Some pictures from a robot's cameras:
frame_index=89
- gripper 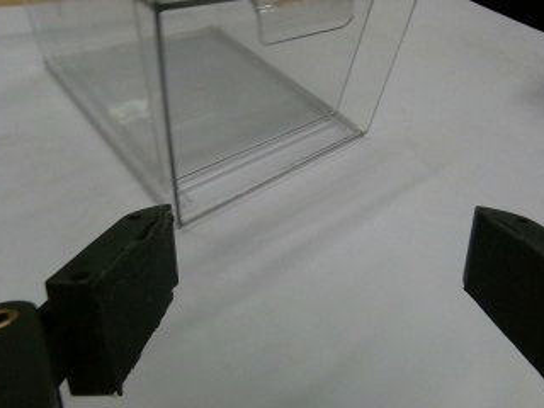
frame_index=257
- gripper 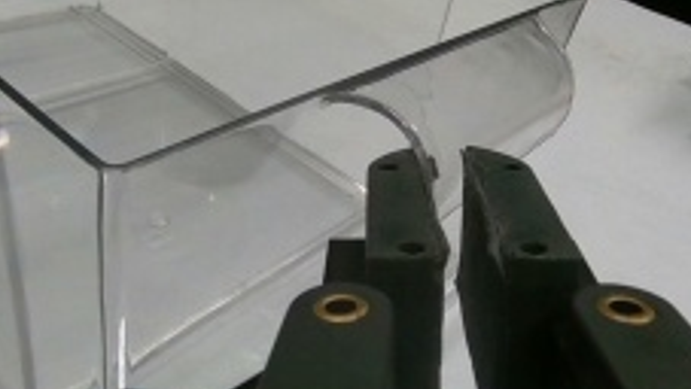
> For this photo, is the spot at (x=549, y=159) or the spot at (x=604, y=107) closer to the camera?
The spot at (x=549, y=159)
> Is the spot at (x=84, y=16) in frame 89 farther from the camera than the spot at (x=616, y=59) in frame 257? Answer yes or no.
No
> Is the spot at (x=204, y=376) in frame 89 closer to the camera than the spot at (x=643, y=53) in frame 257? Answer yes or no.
Yes
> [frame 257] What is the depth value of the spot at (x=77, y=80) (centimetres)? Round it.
About 28cm
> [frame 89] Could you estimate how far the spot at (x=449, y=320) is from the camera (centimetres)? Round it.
About 18cm
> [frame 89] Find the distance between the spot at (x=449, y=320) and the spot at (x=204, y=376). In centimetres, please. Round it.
About 12cm
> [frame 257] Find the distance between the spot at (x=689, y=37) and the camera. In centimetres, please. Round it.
About 51cm
